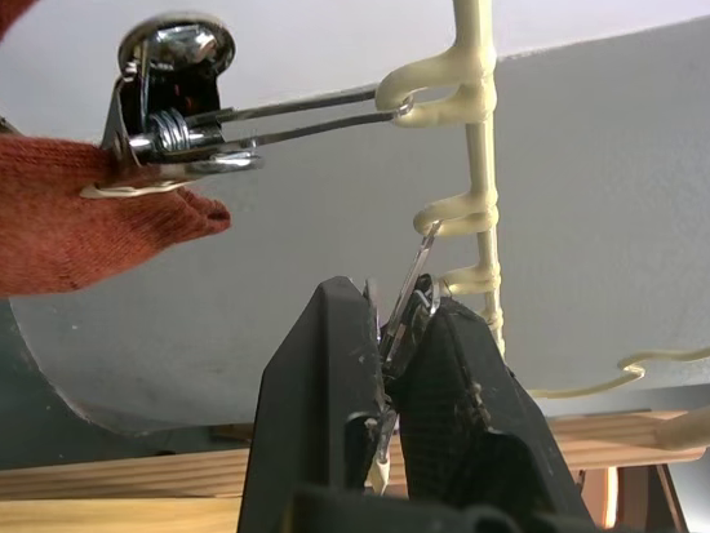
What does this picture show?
It shows a black gripper at a metal clip on a cream-coloured hanging rail, with a rust-red knitted item by another clip on the left.

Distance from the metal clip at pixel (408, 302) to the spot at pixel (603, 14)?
77.9 centimetres

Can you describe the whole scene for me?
A cream-coloured rail with hooks runs down the view, with metal clips hanging from it, and one clip is next to a rust-red knitted item on the left. The dark jaws of a gripper reach in from the bottom and close around another clip. Behind them are a grey surface and some wooden bars.

